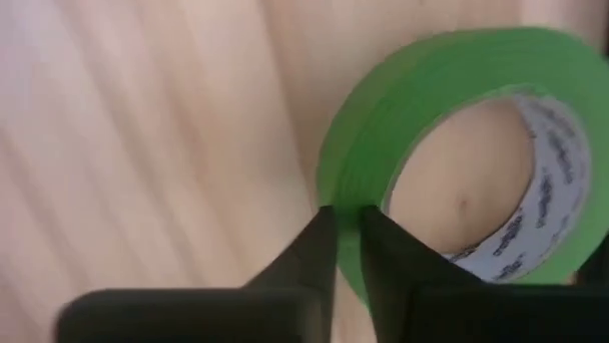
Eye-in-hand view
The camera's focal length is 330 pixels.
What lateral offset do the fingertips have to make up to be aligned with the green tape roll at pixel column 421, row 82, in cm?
Right: 1.9 centimeters

